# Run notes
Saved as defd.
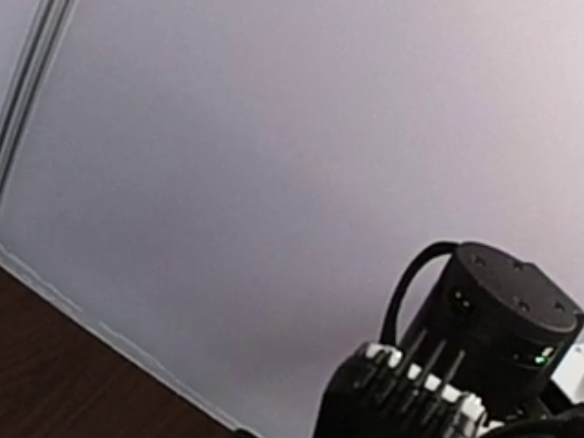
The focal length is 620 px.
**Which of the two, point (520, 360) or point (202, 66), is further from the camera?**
point (202, 66)

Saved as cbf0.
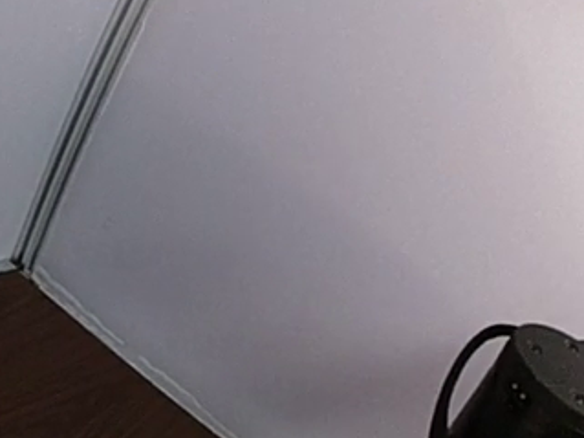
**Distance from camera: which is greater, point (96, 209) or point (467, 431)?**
point (96, 209)

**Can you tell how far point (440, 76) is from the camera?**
26.4 in

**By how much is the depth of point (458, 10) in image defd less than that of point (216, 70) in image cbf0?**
4.8 in

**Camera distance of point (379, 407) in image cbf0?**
28.8 in

